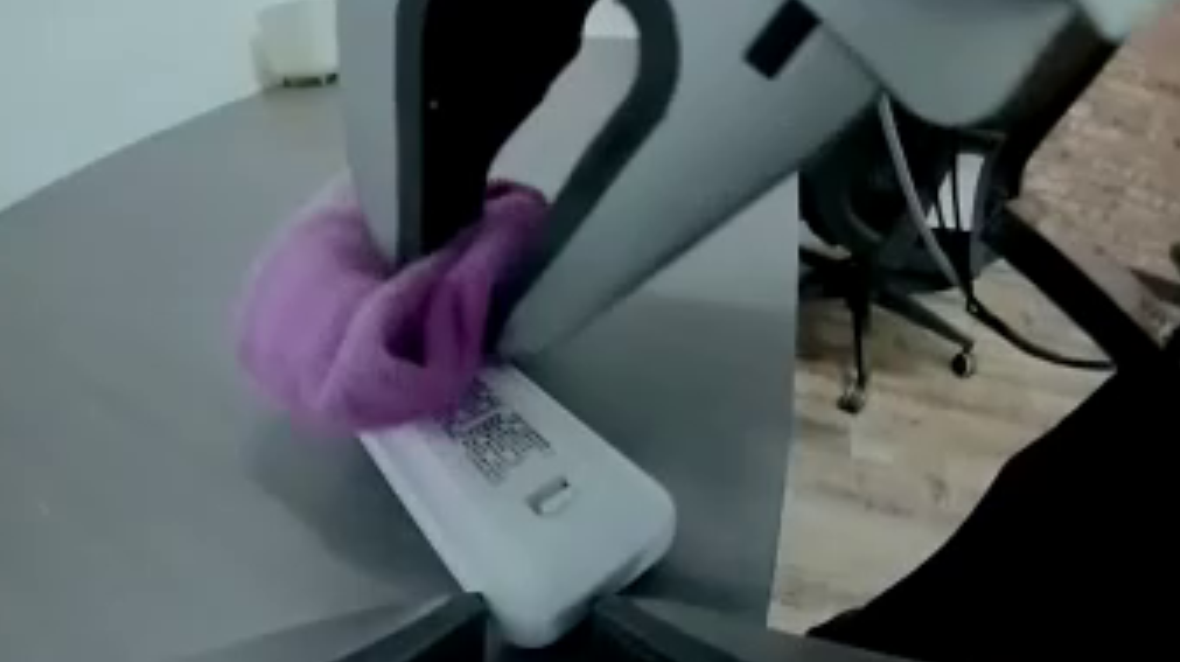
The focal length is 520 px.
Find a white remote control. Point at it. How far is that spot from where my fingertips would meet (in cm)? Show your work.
Where the fingertips would meet: pixel (560, 584), depth ~ 11.0 cm
White remote control: pixel (523, 485), depth ~ 10.3 cm
Forward = object depth - fingertip depth = 10.3 - 11.0 = -0.7 cm
Right of the fingertips ~ -0.8 cm
Down from the fingertips ~ -2.5 cm
Straight-line distance = sqrt(forward**2 + right**2 + down**2) = sqrt((-0.7)**2 + (-0.8)**2 + (-2.5)**2) = 2.7 cm
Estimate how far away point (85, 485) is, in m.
0.150
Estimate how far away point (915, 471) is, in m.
0.930
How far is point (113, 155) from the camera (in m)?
0.565
